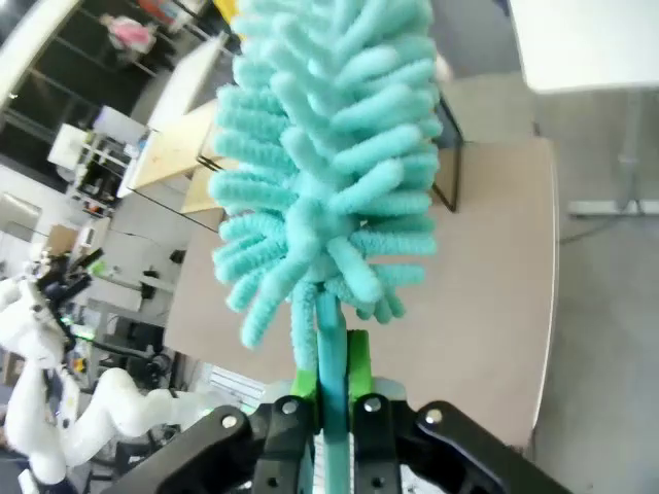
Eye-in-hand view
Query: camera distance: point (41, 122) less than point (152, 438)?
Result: no
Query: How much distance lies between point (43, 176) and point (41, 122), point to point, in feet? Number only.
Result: 3.0
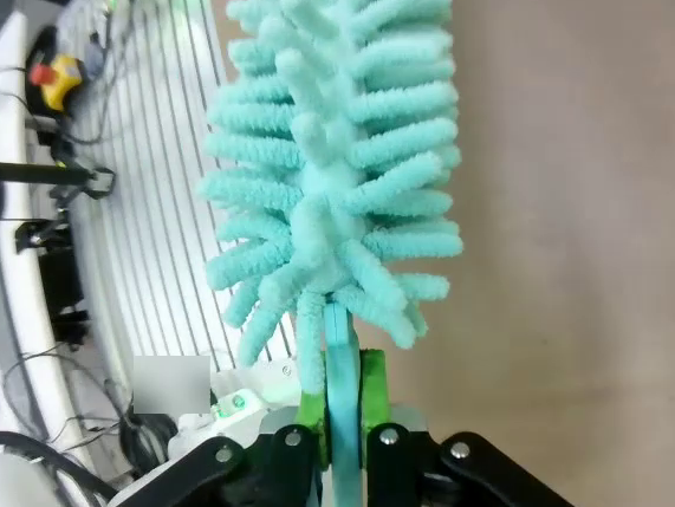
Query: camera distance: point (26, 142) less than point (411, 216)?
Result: no
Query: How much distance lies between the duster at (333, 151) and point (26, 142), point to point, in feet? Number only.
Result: 2.6
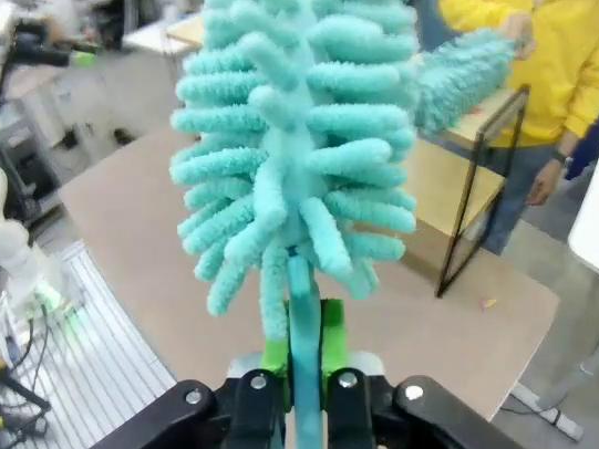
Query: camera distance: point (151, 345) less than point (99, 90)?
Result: yes
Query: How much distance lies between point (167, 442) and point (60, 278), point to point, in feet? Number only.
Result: 3.5
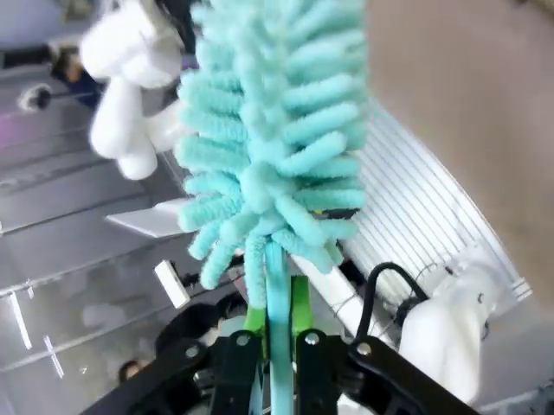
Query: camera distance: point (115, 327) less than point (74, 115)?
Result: yes
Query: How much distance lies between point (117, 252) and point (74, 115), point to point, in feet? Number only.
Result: 7.1
